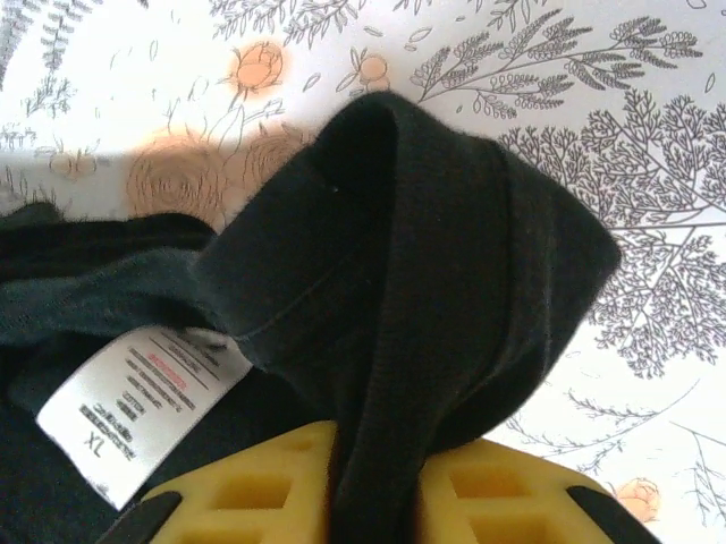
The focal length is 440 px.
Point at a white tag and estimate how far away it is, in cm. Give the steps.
Location: (134, 399)
Edges: (97, 353), (184, 434)
Size in pixels = sqrt((184 - 97)^2 + (434 - 353)^2) = 119 px
Physical size: about 3.0 cm
Distance from the camera = focal length * physical size / size in pixels = 440 * 3.0 / 119 = 11.1 cm
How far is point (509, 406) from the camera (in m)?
0.08
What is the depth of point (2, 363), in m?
0.13
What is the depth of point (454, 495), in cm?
6.2
